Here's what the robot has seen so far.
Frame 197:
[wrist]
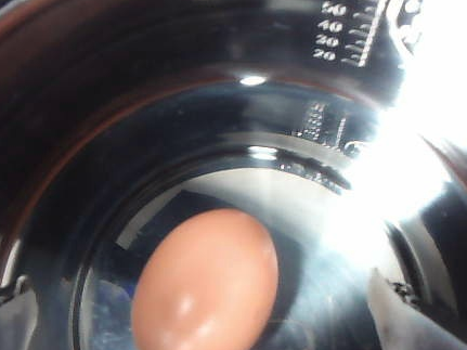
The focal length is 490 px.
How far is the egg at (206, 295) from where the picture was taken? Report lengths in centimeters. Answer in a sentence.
That's 14.0 cm.
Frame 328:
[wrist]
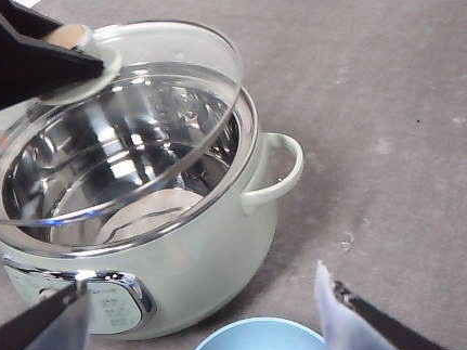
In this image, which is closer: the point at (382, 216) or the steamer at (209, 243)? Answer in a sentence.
The steamer at (209, 243) is closest.
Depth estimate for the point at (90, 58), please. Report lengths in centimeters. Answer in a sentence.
The depth is 39.9 cm.
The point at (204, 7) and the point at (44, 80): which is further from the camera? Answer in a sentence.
The point at (204, 7), it's more distant.
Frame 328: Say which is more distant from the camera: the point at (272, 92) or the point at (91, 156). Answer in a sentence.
The farther one is the point at (272, 92).
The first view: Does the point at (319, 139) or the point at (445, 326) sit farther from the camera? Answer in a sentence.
The point at (319, 139) is the farther one.
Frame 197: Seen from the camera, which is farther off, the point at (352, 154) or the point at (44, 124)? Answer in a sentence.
The point at (352, 154) is farther.
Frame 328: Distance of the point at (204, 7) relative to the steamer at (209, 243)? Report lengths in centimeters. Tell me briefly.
Around 60.4 cm, point to point.
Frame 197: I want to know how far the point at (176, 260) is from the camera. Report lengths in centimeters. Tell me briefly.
Depth: 14.7 cm.
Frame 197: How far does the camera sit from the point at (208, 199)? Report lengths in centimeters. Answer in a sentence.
The depth is 21.7 cm.
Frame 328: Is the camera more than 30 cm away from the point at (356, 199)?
yes
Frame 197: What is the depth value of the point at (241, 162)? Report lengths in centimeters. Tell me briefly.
Depth: 21.8 cm.
